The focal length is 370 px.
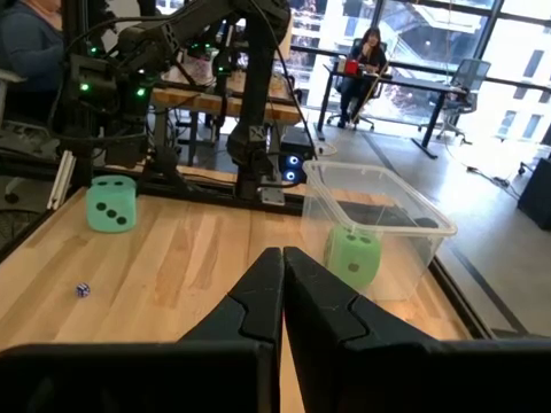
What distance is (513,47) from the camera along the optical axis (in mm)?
4546

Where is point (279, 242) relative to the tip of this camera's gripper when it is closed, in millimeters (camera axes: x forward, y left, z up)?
(616, -2, -53)

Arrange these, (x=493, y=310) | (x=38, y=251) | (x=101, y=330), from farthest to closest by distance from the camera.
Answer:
(x=493, y=310) > (x=38, y=251) > (x=101, y=330)

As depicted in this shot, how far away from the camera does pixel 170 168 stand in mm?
775

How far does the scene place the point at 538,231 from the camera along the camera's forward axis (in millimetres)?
3005

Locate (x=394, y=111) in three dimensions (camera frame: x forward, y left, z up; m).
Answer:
(4.688, -1.465, 1.176)

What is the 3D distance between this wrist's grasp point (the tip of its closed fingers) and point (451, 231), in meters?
0.509

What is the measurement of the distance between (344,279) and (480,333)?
0.214 meters

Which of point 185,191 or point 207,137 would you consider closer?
point 185,191

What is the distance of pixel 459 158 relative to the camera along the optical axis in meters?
4.424

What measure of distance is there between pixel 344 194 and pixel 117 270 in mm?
437

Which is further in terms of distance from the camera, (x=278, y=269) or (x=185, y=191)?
(x=185, y=191)

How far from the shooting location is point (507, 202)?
11.333 ft

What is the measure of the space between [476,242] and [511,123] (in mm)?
2912

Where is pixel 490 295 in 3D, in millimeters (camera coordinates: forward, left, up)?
(2119, -1186, -491)

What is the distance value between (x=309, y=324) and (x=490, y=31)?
5.479 m

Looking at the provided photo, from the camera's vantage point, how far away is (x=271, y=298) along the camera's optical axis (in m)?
0.073

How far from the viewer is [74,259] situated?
572 mm

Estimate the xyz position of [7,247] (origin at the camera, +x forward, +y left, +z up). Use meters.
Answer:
(0.566, 0.427, -0.065)

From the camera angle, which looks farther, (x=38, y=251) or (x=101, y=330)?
(x=38, y=251)

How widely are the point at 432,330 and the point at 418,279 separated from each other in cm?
7.9

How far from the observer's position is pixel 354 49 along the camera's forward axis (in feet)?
14.272

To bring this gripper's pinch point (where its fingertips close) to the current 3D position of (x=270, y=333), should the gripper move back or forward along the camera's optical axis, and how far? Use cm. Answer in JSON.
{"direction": "back", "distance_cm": 4.9}

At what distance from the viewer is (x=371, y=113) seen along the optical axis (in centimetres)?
470.5

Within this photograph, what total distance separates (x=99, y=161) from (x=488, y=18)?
507.4 centimetres

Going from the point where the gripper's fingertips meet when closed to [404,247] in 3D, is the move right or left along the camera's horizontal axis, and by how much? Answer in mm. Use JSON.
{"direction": "right", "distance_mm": 188}

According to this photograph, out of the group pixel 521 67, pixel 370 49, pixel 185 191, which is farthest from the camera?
pixel 521 67
